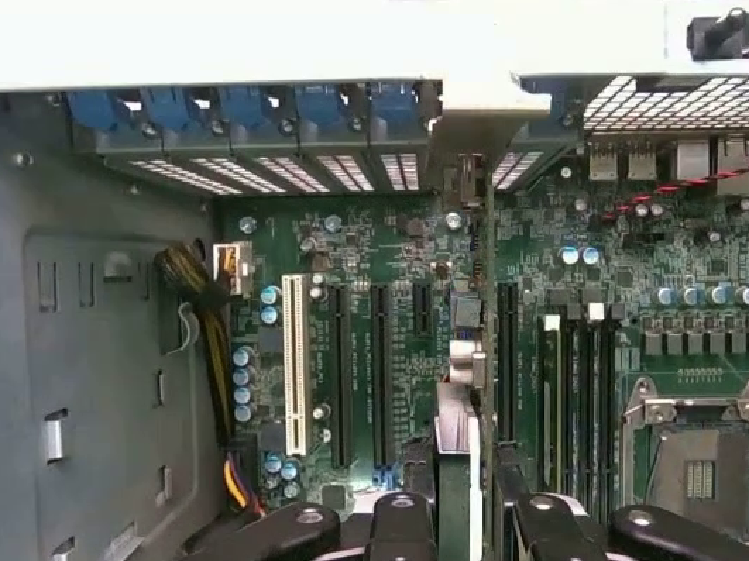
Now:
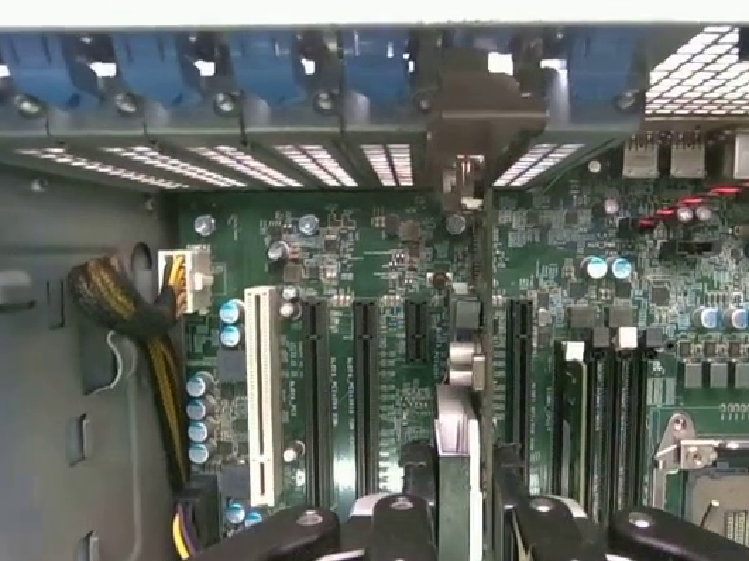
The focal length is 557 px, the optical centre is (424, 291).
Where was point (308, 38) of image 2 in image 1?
[347, 82]
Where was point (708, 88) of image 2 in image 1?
[644, 109]
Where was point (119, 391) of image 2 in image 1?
[184, 355]
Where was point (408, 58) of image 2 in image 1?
[414, 94]
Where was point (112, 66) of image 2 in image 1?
[206, 102]
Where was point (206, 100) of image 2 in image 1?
[274, 124]
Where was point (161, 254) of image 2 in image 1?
[215, 247]
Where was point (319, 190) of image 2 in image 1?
[341, 195]
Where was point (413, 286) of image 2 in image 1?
[420, 273]
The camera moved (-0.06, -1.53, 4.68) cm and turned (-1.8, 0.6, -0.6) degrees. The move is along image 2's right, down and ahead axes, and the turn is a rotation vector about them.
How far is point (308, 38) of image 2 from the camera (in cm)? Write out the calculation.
Match in image 1: (347, 82)
Lens distortion: small
Without the rotation = (347, 82) rotated by (1.8, -0.6, 0.6) degrees = (342, 61)
Parallax in x = 342 - 308 = 34 px
Pixels from centre = 342 - 424 = -82 px
Depth = (focal length * move right - pixels from centre * move ahead) / parallax = (557 * (-0.06) - (-82) * 4.68) / 34 = (-33.42 - (-383.76)) / 34 = 350.34 / 34 = 10.3 cm
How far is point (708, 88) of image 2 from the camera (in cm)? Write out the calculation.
Match in image 1: (644, 109)
Lens distortion: small
Without the rotation = (644, 109) rotated by (1.8, -0.6, 0.6) degrees = (642, 93)
Parallax in x = 642 - 708 = -66 px
Pixels from centre = 642 - 424 = 218 px
Depth = (focal length * move right - pixels from centre * move ahead) / parallax = (557 * (-0.06) - 218 * 4.68) / (-66) = (-33.42 - 1020.24) / (-66) = -1053.66 / (-66) = 16.0 cm
